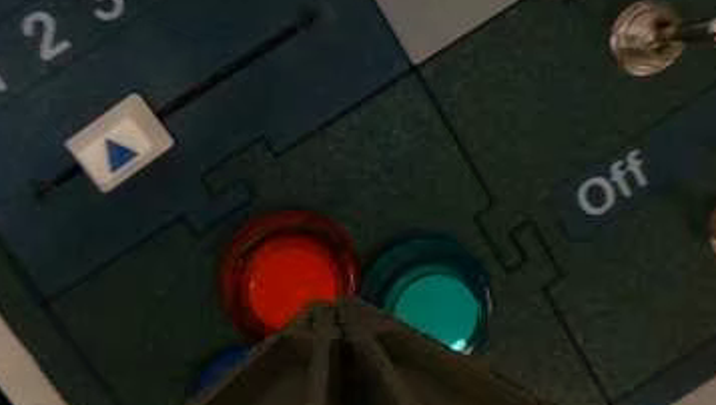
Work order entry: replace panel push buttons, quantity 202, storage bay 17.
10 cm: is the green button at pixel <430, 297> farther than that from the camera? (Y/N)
Y

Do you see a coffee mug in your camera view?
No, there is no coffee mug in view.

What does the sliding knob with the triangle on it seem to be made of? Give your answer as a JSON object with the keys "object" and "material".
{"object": "sliding knob", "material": "plastic"}

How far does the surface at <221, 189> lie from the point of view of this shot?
About 19.8 cm

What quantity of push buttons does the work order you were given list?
The work order lists a quantity of 202 push buttons.

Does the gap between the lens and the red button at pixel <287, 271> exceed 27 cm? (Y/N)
N

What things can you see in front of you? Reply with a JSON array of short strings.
["dark panel with interlocking pieces", "slider with a pale knob", "red button", "green button", "partly hidden blue round object", "metal toggle switch", "dark gripper"]

